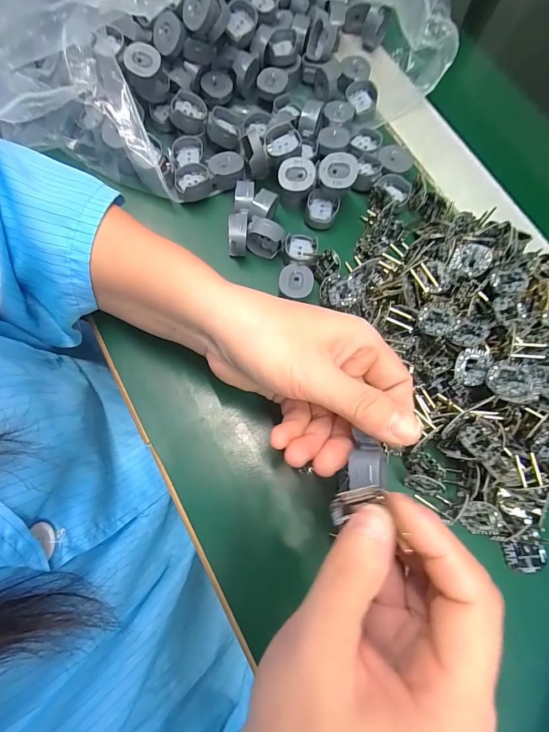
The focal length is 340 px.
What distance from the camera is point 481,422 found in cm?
22.5

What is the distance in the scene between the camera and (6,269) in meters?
0.205

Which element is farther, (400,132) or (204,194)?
(400,132)

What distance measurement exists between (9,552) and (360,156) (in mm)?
354

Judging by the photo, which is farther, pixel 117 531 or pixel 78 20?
pixel 78 20

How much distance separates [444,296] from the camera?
0.253 metres

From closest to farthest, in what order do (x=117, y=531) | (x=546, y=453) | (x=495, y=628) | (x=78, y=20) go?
(x=495, y=628) < (x=117, y=531) < (x=546, y=453) < (x=78, y=20)

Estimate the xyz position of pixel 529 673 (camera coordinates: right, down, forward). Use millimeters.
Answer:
(160, 195, 214)

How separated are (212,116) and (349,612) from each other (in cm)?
34.5

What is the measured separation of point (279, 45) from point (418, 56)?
120 millimetres

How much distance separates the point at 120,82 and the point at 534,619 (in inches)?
18.67

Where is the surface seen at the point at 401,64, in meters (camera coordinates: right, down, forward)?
(0.113, -0.271, 0.351)

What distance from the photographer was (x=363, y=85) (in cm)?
32.4

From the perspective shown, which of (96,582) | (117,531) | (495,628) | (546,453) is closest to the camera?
(495,628)

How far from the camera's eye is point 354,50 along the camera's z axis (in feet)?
1.132

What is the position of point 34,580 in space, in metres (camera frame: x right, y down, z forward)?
(-0.114, 0.102, 0.144)

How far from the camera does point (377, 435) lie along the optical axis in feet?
0.490

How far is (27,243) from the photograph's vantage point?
0.633ft

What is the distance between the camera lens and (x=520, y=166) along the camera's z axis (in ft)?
2.933

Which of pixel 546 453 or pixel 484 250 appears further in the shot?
pixel 484 250

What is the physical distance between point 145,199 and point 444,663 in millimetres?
342

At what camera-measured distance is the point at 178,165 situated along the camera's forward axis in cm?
28.6

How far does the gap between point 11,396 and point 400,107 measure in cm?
38.4
